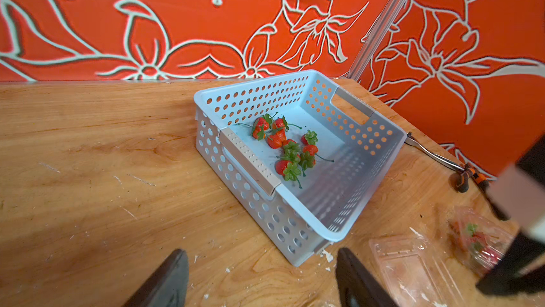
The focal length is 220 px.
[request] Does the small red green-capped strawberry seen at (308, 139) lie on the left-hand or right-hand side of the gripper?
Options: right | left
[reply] right
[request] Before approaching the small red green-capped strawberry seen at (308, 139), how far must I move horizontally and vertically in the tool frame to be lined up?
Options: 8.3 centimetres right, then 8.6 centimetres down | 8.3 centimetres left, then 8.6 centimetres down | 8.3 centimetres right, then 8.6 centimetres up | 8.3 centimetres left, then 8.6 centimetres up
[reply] 8.3 centimetres right, then 8.6 centimetres down
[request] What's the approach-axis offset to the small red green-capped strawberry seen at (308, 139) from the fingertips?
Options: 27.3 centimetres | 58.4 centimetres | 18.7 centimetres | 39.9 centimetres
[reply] 27.3 centimetres
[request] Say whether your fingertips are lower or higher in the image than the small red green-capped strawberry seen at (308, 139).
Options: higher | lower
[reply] lower
